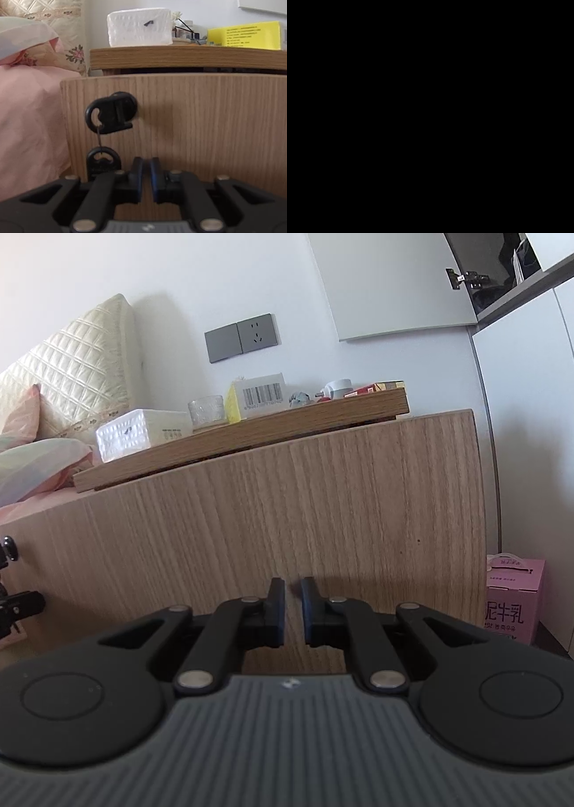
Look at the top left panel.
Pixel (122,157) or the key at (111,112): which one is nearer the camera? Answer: The key at (111,112) is the nearer one.
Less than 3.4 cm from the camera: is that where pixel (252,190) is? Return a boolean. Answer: False
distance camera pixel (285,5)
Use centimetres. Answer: That's 59.7 cm.
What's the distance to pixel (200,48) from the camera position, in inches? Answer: Roughly 9.4 in.
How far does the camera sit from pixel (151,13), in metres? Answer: Approximately 0.280 m.
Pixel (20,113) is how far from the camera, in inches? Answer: Estimated at 9.5 in.
